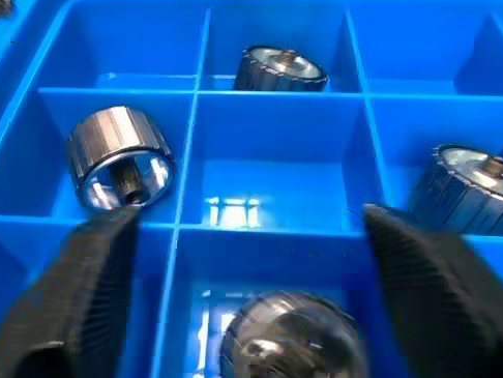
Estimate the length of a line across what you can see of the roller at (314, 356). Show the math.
Physical size ≈ 3.5 cm
Opposite edges: (219, 356), (366, 356)
Size in pixels = 366 - 219 = 147 px
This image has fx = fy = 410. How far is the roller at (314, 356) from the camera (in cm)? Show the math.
Distance from the camera = focal length × physical size / size in pixels = 410 × 3.5 / 147 = 9.8 cm
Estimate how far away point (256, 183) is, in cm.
15.4
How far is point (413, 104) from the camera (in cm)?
13.2
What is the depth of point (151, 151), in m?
0.130
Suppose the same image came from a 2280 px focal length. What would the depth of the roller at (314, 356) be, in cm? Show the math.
Distance from the camera = focal length × physical size / size in pixels = 2280 × 3.5 / 147 = 54.3 cm
